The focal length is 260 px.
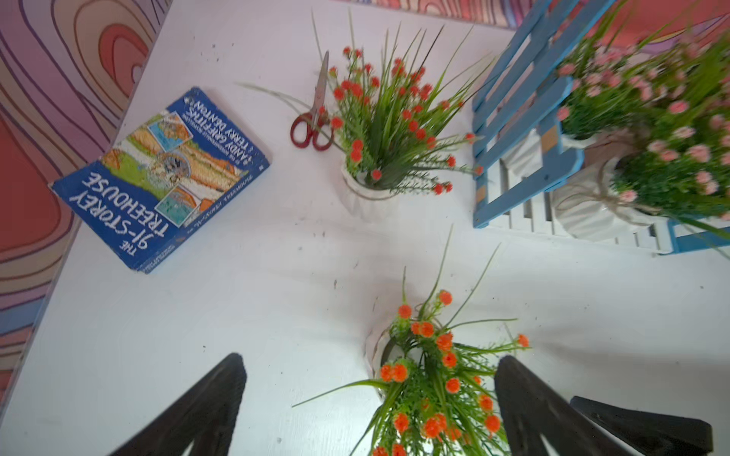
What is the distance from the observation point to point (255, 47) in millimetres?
418

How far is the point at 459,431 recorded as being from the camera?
6.37 inches

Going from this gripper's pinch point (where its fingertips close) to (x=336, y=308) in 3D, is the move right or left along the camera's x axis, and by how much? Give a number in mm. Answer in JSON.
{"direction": "left", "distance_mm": 37}

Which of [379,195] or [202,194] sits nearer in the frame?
[379,195]

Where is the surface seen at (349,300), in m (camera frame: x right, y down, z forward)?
(-0.020, 0.091, 0.325)

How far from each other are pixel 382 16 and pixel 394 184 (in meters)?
0.372

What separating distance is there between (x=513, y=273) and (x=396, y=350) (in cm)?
21.5

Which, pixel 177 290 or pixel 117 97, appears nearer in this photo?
pixel 177 290

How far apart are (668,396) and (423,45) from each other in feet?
1.943

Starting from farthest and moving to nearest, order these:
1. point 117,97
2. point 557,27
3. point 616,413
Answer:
point 117,97 → point 557,27 → point 616,413

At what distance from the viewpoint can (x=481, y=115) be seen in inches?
15.27

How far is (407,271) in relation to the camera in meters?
0.341

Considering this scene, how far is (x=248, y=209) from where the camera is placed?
345 millimetres

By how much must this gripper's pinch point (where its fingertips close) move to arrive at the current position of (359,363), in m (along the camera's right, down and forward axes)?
(-0.008, 0.106, 0.211)

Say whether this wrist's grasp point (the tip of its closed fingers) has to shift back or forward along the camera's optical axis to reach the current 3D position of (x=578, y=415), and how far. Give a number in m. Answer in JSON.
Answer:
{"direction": "back", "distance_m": 0.032}

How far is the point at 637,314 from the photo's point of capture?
351 mm

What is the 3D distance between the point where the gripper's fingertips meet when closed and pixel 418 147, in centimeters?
17.7

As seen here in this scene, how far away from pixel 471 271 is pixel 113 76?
60.7 centimetres

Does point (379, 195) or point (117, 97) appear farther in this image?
point (117, 97)

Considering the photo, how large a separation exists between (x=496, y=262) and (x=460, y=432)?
9.40 inches

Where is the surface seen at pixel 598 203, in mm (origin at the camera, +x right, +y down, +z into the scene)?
(274, -23, 299)

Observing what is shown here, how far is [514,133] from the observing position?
295mm

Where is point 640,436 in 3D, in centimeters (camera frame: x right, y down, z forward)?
(23.4, 16.9, 21.7)

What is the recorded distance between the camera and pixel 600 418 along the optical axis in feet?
0.747

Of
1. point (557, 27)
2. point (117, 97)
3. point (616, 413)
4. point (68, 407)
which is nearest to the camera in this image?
point (616, 413)

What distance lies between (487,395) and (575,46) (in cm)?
30.6

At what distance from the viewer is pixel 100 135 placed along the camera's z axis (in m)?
0.392
